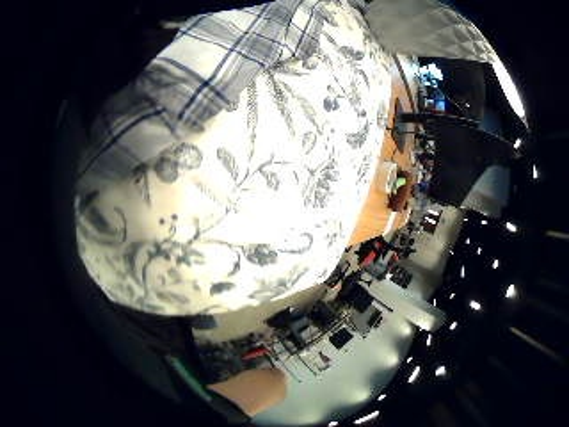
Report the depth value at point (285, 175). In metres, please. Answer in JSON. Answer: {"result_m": 0.156}
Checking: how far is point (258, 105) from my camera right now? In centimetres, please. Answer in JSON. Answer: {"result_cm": 11.6}
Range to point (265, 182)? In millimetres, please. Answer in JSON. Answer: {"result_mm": 147}
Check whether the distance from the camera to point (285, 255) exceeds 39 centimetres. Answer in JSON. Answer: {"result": false}
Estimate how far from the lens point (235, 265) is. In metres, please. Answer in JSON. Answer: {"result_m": 0.152}
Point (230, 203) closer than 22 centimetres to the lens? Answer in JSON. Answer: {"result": true}
